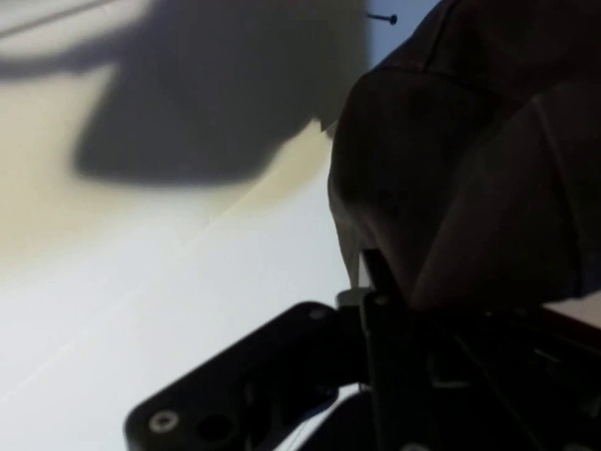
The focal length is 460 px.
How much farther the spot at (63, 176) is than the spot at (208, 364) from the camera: 42 millimeters.
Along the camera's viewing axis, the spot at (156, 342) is 212 millimeters out.
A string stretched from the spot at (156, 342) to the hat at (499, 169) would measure 165 millimeters.
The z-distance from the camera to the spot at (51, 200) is 142 millimeters.
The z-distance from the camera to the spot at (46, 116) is 131 millimeters.
